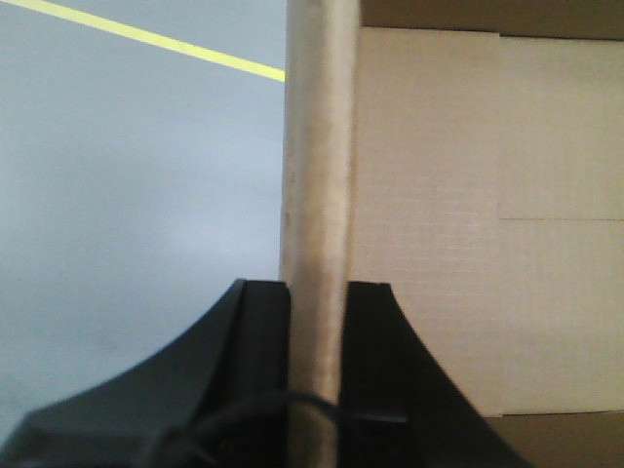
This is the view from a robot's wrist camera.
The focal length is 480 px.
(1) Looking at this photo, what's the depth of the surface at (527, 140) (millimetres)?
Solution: The camera is 330 millimetres from the surface at (527, 140).
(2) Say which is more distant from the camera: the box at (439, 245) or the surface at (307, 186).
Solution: The box at (439, 245) is further away.
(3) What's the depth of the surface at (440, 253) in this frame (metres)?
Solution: Roughly 0.305 metres from the viewpoint.
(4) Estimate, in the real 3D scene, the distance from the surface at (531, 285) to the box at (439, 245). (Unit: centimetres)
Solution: Roughly 7.0 centimetres.
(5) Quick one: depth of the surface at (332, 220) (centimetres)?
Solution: I'd say 8.8 centimetres.
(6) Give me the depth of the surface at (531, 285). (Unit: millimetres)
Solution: About 317 millimetres from the camera.
